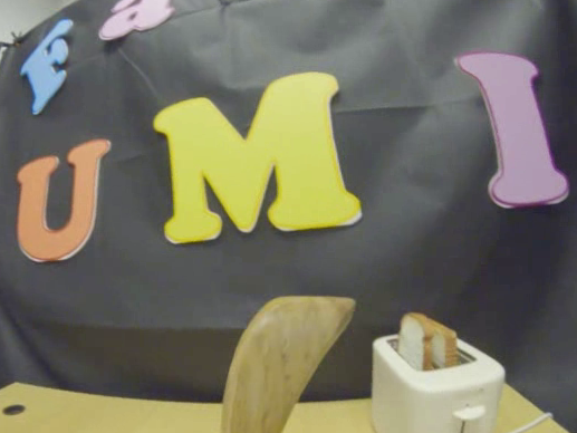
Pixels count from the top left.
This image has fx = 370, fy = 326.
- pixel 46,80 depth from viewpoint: 88.5 cm
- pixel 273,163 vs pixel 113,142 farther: pixel 113,142
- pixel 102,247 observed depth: 71.2 cm
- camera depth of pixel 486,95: 51.6 cm
